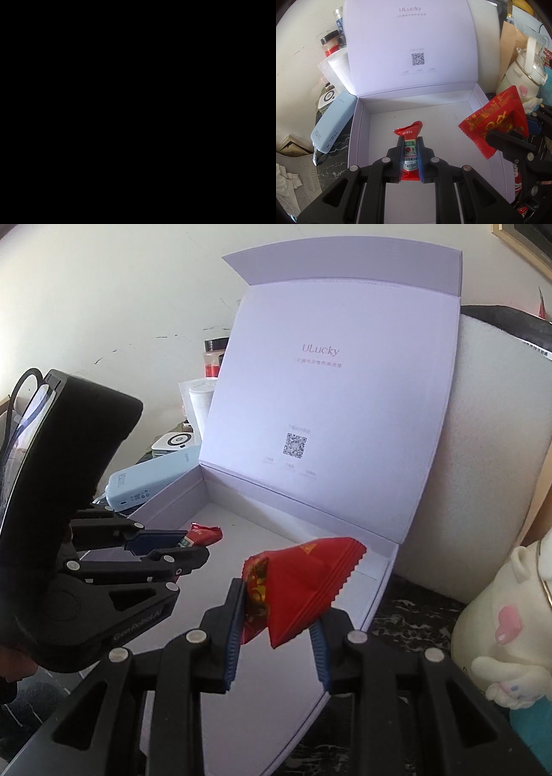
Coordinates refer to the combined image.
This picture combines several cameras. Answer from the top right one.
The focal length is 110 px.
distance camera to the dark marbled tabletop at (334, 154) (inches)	6.7
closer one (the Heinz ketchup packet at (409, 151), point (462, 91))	Heinz ketchup packet at (409, 151)
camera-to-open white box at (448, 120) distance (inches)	7.5
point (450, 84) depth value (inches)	6.6
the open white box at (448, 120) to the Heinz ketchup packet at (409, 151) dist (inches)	4.5
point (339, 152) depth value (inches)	6.8
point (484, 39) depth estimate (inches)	5.3
